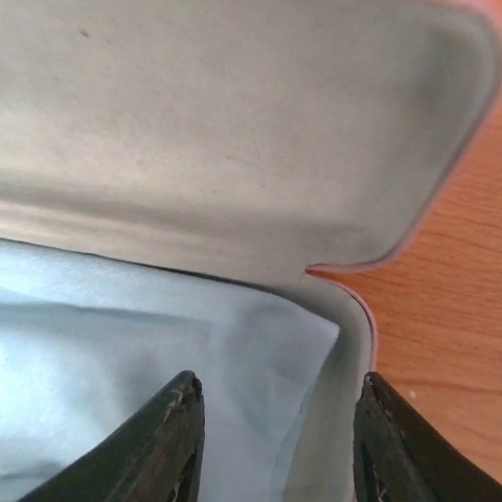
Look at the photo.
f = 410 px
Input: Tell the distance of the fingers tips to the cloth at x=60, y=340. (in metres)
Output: 0.067
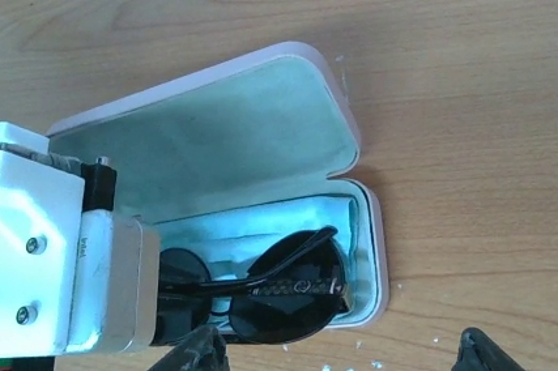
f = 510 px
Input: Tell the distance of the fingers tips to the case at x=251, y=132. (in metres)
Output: 0.159
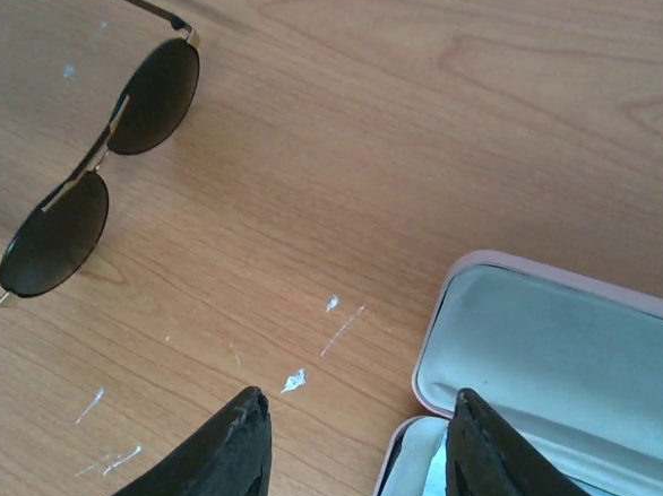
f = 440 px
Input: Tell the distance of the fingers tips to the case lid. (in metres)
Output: 0.113
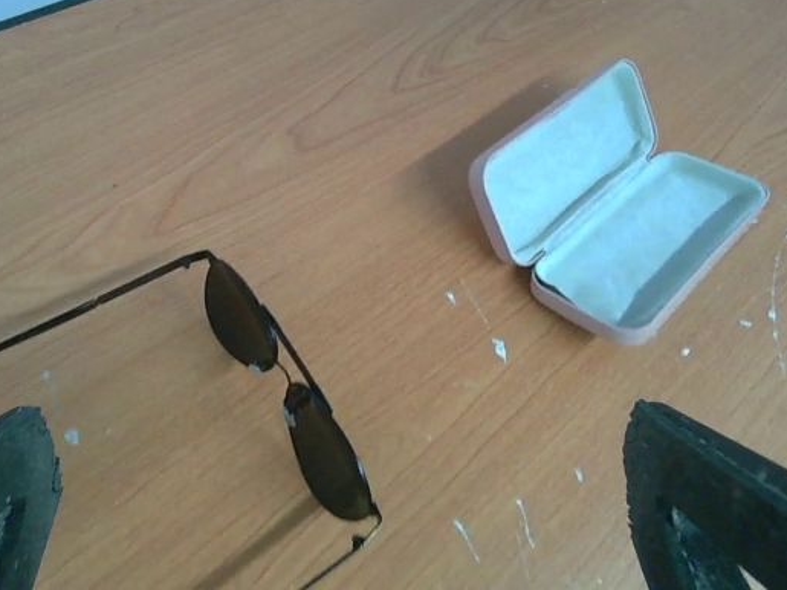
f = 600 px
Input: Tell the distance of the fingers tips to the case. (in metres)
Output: 0.315
